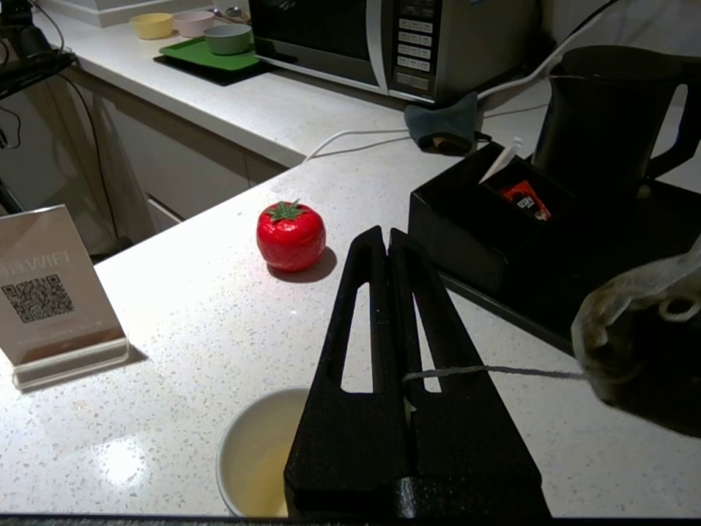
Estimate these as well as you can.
Which is narrower when measured in real life, the QR-code sign or the kettle?
(A) the kettle (B) the QR-code sign
Answer: B
In the wrist camera image, does the QR-code sign need to be moved right or left to be at the kettle?
(A) right (B) left
Answer: A
The QR-code sign is the goal: which vertical direction on screen gets the kettle there?
(A) up (B) down
Answer: B
